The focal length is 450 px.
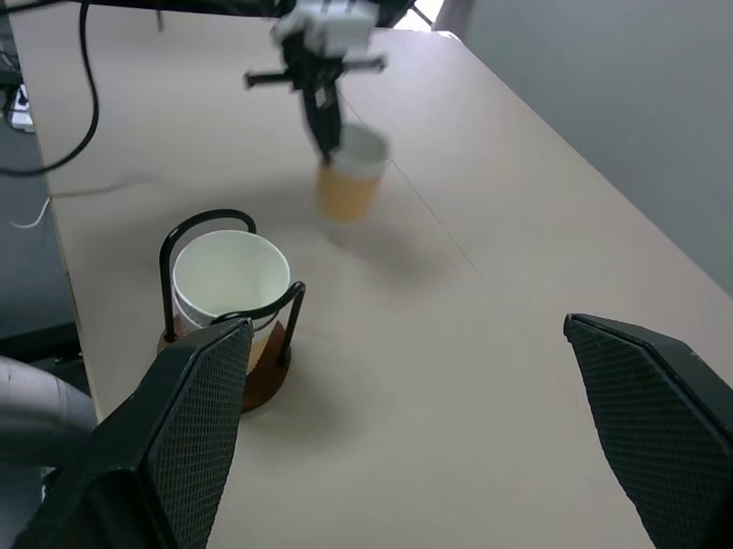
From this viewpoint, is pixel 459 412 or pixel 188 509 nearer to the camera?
pixel 188 509

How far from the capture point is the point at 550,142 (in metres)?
0.76

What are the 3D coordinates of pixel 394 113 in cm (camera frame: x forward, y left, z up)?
(64.5, -4.4, 23.0)

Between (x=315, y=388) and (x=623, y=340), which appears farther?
(x=315, y=388)

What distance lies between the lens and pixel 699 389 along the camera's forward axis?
0.07 meters

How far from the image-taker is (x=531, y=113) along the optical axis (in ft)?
2.64

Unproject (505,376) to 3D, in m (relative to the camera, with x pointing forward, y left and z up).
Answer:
(0.434, -0.136, -0.098)

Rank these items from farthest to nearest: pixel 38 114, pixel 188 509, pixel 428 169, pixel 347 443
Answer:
pixel 428 169 > pixel 38 114 > pixel 347 443 > pixel 188 509

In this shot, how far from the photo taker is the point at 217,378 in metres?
0.08

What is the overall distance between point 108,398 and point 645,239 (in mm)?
706

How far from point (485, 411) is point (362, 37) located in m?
0.33

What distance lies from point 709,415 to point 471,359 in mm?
380

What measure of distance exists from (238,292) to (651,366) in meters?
0.27

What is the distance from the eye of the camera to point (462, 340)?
446 mm

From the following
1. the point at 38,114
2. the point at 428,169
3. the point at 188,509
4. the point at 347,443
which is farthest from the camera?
the point at 428,169

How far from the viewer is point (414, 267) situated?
0.48 metres

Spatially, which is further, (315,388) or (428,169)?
(428,169)

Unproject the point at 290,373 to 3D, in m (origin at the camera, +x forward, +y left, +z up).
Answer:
(0.368, 0.060, -0.080)

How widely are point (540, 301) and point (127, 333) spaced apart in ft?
1.37

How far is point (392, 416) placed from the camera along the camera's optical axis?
0.37 m

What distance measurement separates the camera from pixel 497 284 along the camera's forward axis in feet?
1.67

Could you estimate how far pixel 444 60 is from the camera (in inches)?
32.65
